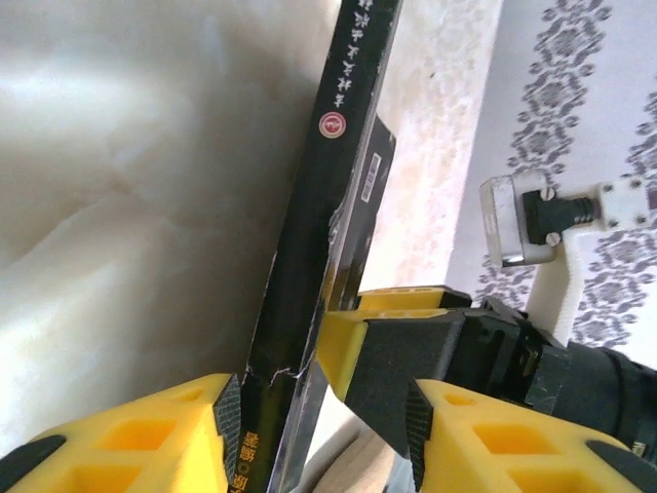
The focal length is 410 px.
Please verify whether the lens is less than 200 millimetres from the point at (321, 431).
No.

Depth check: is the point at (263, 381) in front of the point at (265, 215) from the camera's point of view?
Yes.

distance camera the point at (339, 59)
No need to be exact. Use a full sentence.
The estimated depth of the point at (339, 59) from the camera is 115 millimetres.

